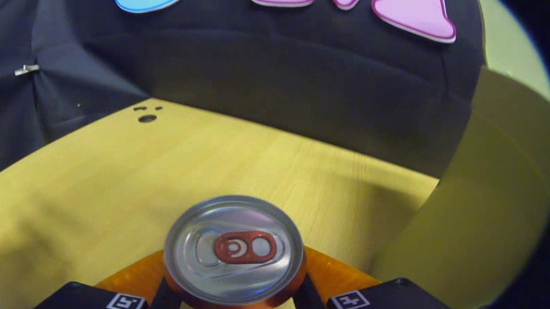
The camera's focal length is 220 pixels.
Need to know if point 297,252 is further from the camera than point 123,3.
no
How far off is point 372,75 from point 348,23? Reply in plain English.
Roughly 11.4 cm in a straight line.
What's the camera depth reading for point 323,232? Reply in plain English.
About 30.4 cm from the camera.
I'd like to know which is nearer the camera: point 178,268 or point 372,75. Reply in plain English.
The closer one is point 178,268.
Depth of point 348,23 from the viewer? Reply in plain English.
Depth: 29.2 cm.
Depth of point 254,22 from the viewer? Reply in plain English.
About 33.9 cm.
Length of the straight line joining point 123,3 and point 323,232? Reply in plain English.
My estimate is 70.4 cm.
